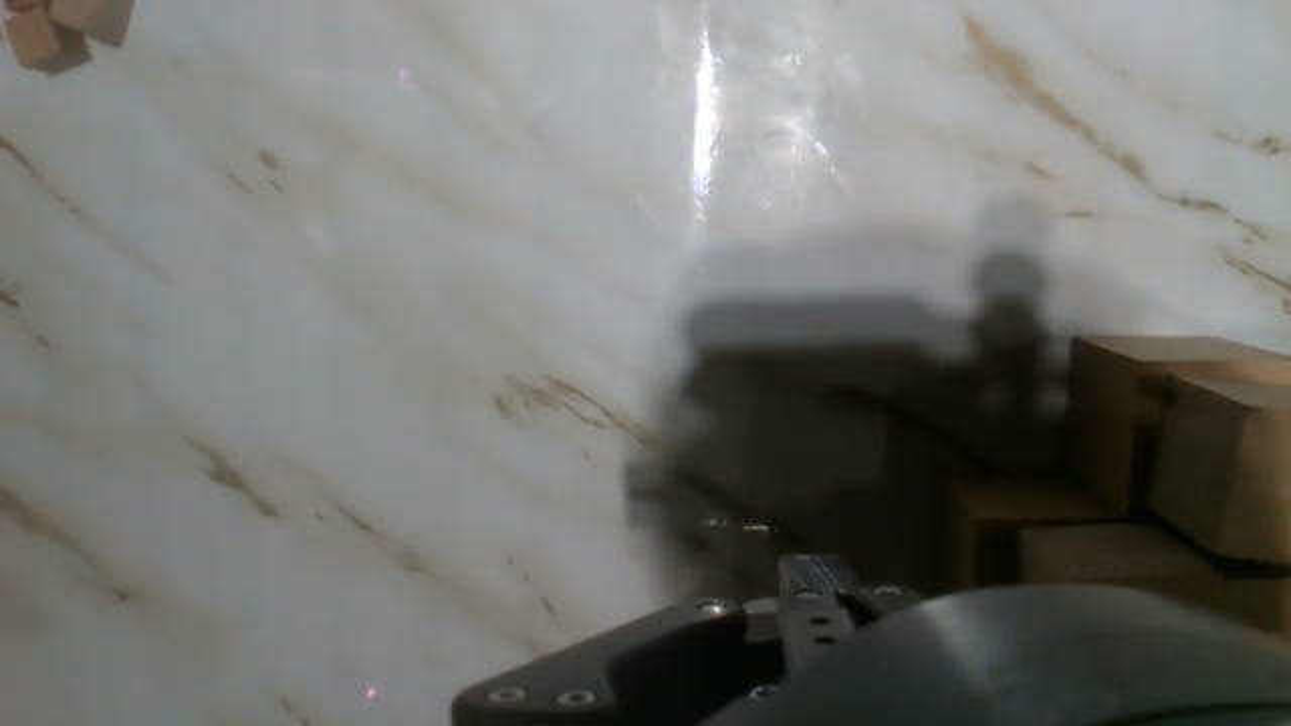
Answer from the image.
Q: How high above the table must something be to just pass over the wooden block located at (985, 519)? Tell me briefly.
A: The top of the wooden block located at (985, 519) is 6.2 centimeters above the table.
